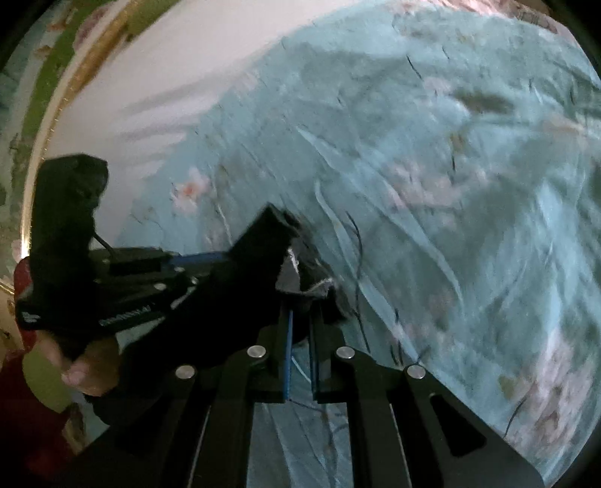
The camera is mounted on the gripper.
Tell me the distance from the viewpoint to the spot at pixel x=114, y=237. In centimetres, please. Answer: 50.8cm.
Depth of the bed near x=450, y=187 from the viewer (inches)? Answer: 4.9in.
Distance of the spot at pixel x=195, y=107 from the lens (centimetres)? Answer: 40.4cm.
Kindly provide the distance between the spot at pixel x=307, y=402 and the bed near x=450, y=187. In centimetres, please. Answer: 17.4cm.
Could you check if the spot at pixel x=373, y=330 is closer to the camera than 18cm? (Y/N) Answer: Y.
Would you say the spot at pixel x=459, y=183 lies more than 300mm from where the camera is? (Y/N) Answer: N.
